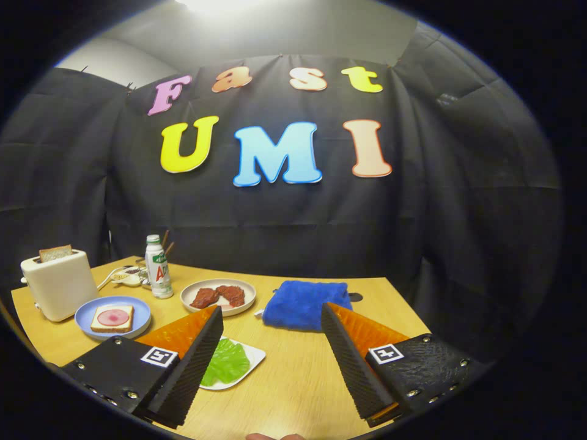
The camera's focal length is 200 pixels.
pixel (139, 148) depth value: 667 mm
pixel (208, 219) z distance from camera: 694 mm
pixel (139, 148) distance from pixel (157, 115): 196 mm
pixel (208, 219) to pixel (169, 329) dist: 666 mm
